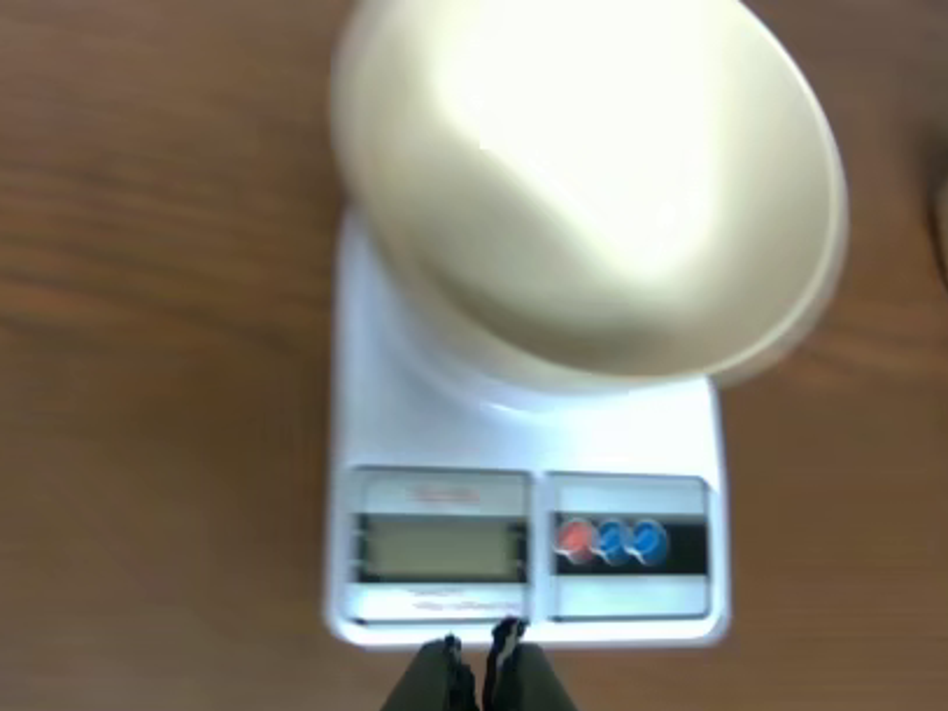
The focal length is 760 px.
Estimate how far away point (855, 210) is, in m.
0.392
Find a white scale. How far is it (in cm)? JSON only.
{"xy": [529, 502], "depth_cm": 28.8}
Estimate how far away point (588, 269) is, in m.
0.301
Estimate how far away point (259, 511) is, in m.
0.287
